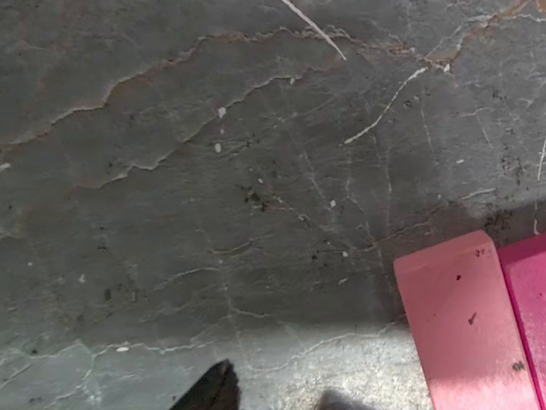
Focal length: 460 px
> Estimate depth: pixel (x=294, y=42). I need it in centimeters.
About 13.3 centimetres.
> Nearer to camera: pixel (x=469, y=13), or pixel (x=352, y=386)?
Pixel (x=469, y=13).
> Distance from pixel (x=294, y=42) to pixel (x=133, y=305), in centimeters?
About 8.5 centimetres.
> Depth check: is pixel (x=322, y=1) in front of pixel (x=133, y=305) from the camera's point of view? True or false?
True.
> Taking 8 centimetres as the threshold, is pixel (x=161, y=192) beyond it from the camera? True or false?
True.
